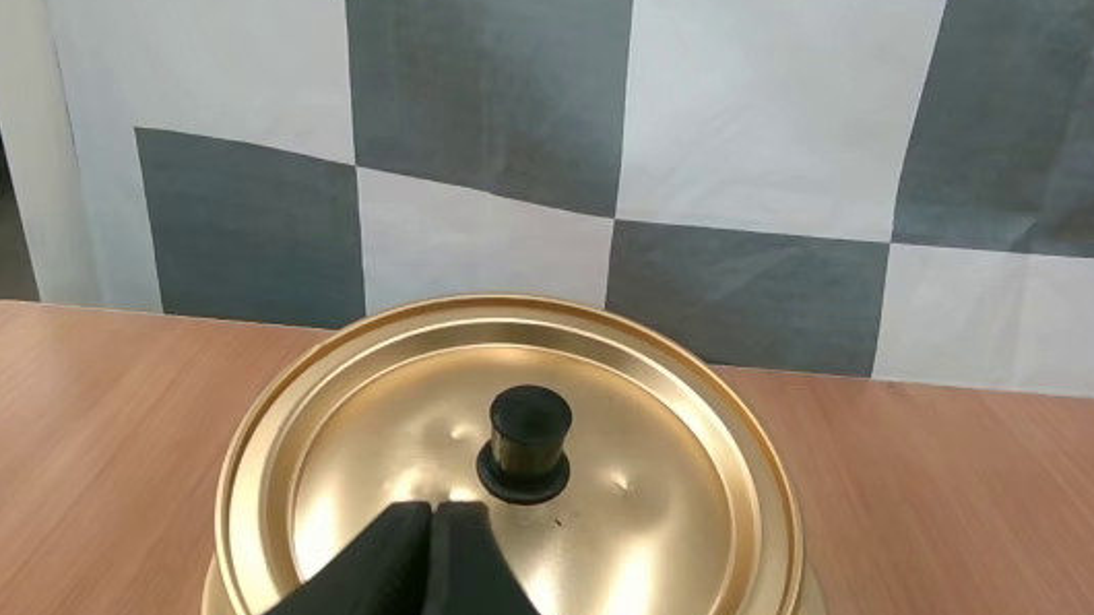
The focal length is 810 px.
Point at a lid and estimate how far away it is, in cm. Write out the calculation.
Pixel: (626, 475)
Endpoints: (242, 426), (801, 552)
Span in the image = √((801 − 242)² + (552 − 426)²) = 573 px
True span ≈ 16.8 cm
Distance = focal length × true span ÷ span in the image = 810 × 16.8 ÷ 573 = 23.7 cm
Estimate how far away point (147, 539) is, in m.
0.315
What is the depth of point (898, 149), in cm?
43.1
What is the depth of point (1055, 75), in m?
0.411
